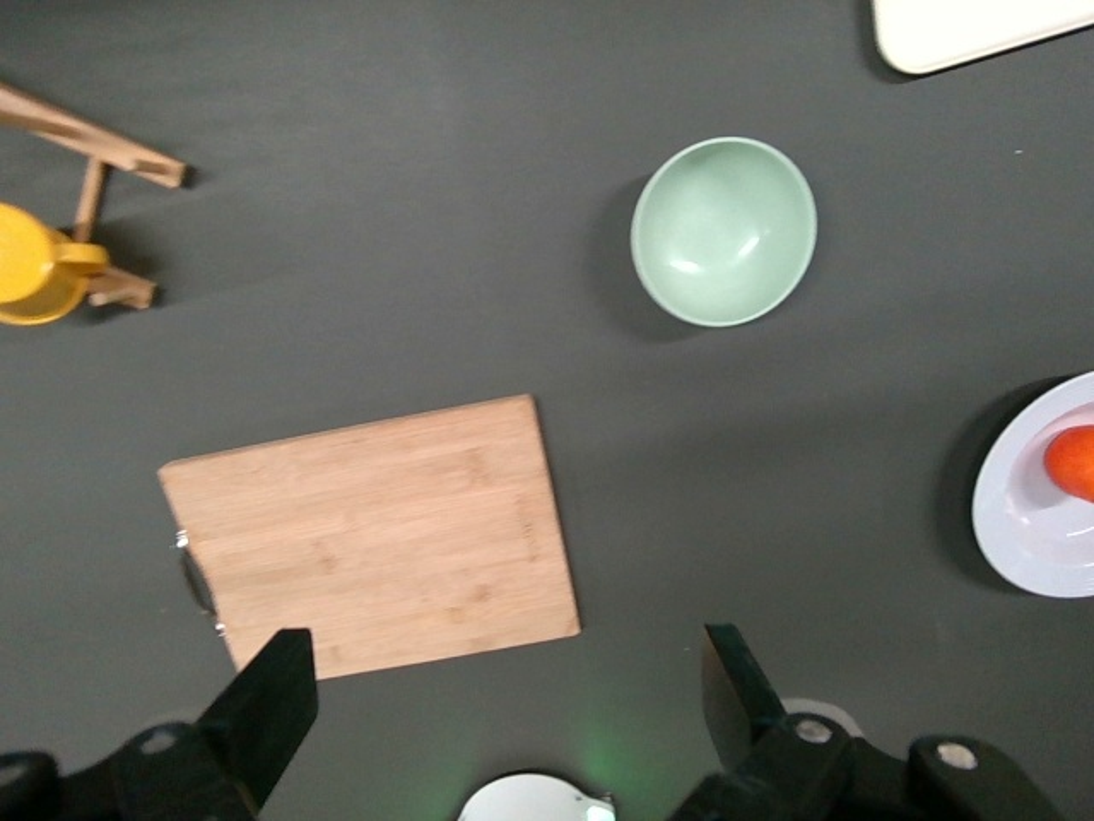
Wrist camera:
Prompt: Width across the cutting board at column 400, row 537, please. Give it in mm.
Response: The cutting board at column 400, row 537: about 327 mm.

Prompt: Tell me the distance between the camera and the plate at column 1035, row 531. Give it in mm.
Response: Somewhere near 599 mm.

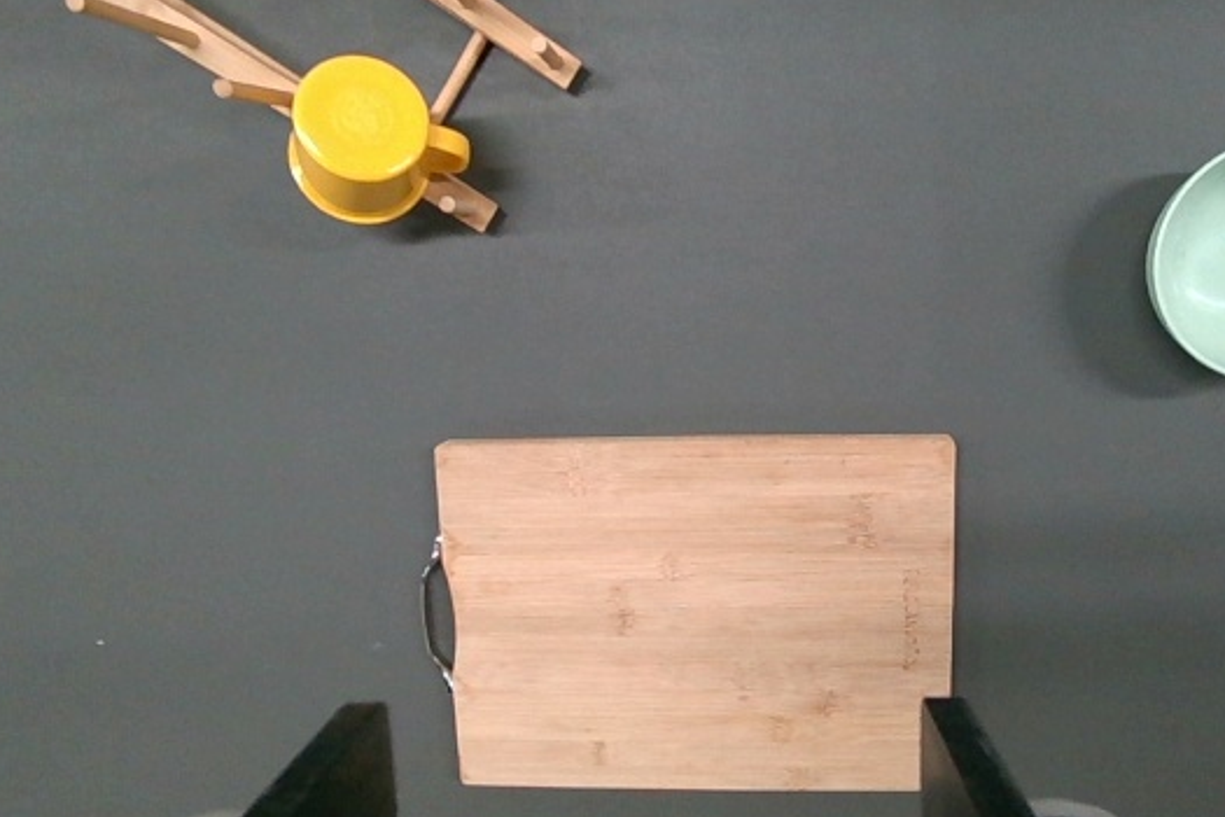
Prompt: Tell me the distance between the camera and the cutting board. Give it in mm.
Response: Somewhere near 587 mm.

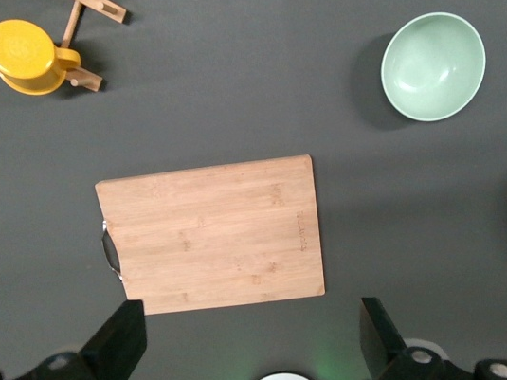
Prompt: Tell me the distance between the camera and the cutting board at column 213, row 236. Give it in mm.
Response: Somewhere near 581 mm.

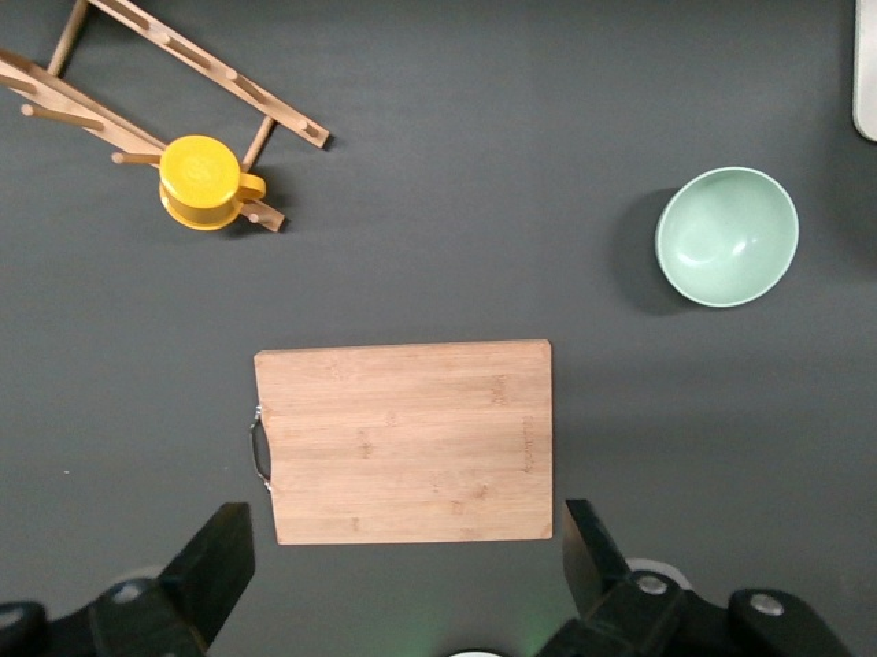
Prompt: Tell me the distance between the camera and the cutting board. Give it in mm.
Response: Somewhere near 608 mm.

